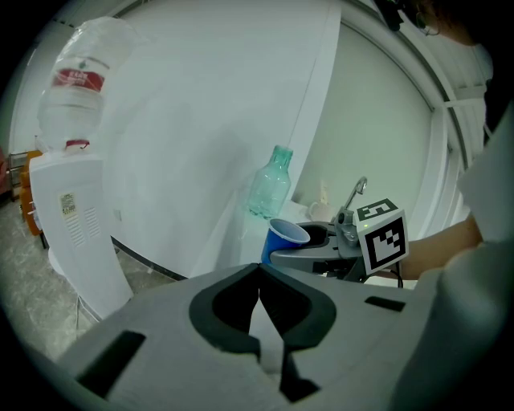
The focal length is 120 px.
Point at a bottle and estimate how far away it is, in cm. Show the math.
Location: (271, 181)
Endpoints: (255, 176), (289, 187)
Size in the image = sqrt((289 - 255)^2 + (187 - 176)^2) = 36 px
Actual size: about 11.8 cm
Depth = focal length * actual size / size in the image = 120 * 11.8 / 36 = 39.3 cm
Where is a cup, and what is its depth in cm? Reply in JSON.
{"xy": [290, 231], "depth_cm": 21.1}
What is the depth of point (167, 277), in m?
0.745
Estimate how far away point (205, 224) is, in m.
0.589
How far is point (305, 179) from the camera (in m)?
0.666
